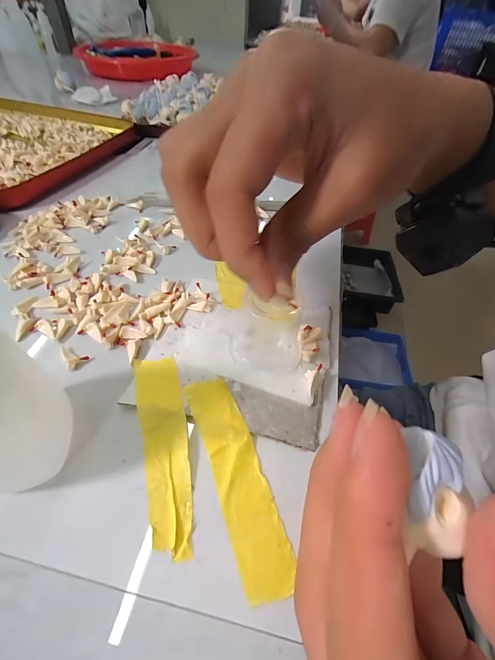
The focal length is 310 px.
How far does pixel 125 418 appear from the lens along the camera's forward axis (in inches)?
5.31

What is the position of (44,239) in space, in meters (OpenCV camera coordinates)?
(-0.146, -0.065, 0.220)

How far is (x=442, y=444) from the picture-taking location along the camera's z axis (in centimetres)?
7.1

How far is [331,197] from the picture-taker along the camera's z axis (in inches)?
4.31

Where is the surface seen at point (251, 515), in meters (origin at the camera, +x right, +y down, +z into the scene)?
(0.001, 0.070, 0.115)

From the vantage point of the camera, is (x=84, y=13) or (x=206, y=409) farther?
(x=84, y=13)

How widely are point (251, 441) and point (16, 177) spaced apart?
0.301 m

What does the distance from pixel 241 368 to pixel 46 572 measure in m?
0.102

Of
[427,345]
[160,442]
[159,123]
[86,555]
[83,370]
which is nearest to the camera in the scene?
[86,555]

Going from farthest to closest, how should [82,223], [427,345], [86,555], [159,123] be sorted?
[427,345]
[159,123]
[82,223]
[86,555]

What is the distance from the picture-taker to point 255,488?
0.121 m

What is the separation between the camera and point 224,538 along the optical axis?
0.110 m

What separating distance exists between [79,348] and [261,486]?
0.115m

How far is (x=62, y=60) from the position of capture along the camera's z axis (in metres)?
0.640

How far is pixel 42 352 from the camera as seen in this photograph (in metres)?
0.160

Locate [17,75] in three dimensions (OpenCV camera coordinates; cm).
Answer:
(-52.2, -57.7, 69.2)

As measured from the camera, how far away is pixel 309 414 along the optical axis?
0.463 ft

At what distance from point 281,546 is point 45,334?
152mm

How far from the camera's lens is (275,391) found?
0.478 feet

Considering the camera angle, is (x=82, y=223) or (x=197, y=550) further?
(x=82, y=223)

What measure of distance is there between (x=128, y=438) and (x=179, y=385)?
31 mm

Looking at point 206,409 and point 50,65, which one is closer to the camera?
point 206,409

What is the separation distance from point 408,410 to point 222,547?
0.903 feet
